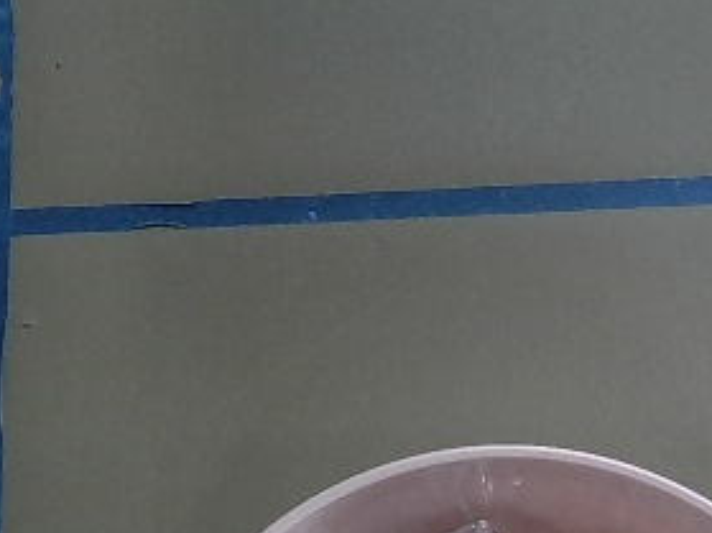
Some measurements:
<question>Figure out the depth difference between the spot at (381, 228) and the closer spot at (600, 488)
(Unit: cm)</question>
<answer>11</answer>
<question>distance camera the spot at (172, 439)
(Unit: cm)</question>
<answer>41</answer>
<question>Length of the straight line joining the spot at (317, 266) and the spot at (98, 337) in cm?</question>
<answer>8</answer>
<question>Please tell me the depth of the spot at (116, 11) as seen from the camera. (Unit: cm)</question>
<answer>45</answer>
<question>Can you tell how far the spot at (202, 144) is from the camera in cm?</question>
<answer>44</answer>
